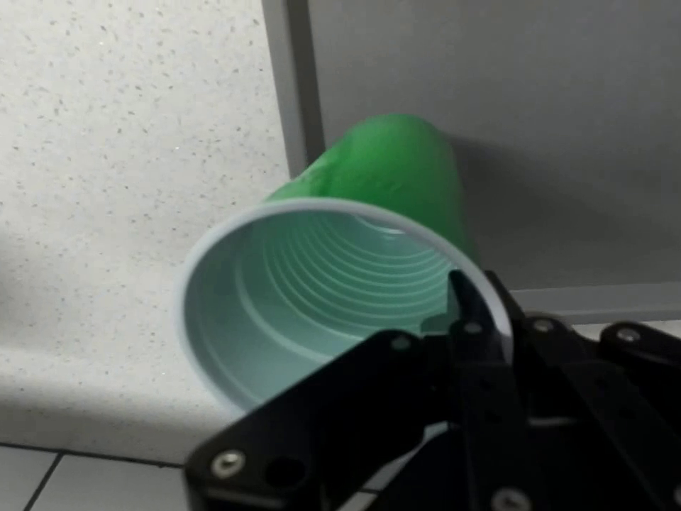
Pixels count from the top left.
Question: Can you see whether point <666, 111> or point <596, 228> is farther from the camera?
Answer: The farther one is point <596, 228>.

Question: What is the depth value of point <87, 55> (millimeters)? A rough figure will do.
Answer: It's 287 mm away.

Question: What is the depth value of point <45, 284> (millimeters)? A rough figure will do.
Answer: About 372 mm from the camera.

Question: I'd like the distance from the camera to point <587, 26>. (Unit: millimeters) A rough figure will do.
Answer: Estimated at 256 mm.

Question: I'd like the distance from the camera to point <15, 470>. (Unit: millimeters) A rough figure will do.
Answer: Estimated at 447 mm.

Question: Need depth of point <497, 183> from the camera. (Unit: millimeters) A rough figure will do.
Answer: 306 mm, roughly.

